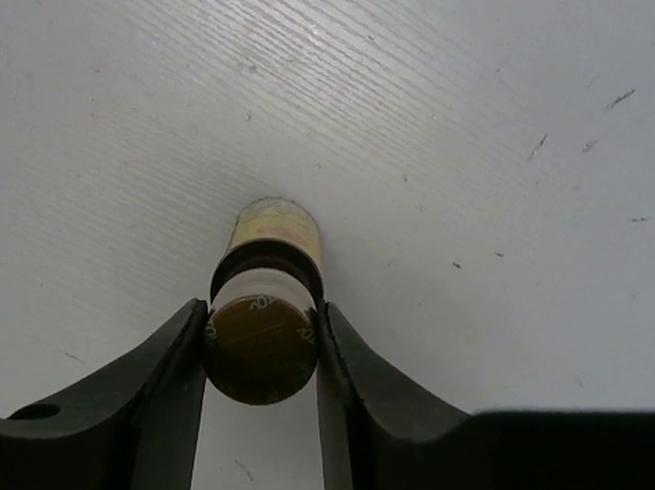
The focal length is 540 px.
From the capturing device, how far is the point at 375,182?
0.272 meters

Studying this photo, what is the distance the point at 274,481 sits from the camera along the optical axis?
30.2 centimetres

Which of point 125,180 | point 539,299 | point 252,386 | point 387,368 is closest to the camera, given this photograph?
point 387,368

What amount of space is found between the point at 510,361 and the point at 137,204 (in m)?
0.211

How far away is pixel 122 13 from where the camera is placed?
251mm

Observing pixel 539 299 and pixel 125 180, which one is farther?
pixel 539 299

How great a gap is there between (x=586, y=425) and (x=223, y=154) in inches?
9.73

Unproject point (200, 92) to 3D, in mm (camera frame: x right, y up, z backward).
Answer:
(-62, 74, -259)

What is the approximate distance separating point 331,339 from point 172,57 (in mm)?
192

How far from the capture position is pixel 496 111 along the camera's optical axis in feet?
0.878

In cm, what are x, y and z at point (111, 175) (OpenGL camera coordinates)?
(-10.9, 3.5, -26.5)

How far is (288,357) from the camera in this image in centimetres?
13.3

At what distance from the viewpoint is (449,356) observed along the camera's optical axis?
0.956 feet

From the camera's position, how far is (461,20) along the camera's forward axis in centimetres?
25.9

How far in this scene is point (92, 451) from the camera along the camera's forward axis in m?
0.058

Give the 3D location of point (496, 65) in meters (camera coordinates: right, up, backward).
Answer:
(0.080, 0.085, -0.264)

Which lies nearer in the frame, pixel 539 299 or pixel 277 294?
pixel 277 294

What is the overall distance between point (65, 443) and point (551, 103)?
26.9 centimetres

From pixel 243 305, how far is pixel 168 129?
0.160 meters

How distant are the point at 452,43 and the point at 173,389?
0.219m

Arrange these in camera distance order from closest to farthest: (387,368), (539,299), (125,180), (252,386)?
(387,368) < (252,386) < (125,180) < (539,299)

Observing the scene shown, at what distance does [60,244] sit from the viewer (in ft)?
0.888
